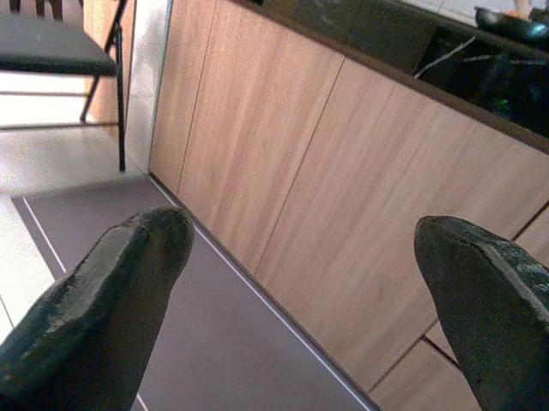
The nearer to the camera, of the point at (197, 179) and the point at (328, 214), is the point at (328, 214).
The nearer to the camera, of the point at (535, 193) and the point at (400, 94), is the point at (535, 193).
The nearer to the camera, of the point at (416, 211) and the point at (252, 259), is the point at (416, 211).
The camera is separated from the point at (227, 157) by 1113 millimeters.
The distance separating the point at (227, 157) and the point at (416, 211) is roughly 613 millimeters.
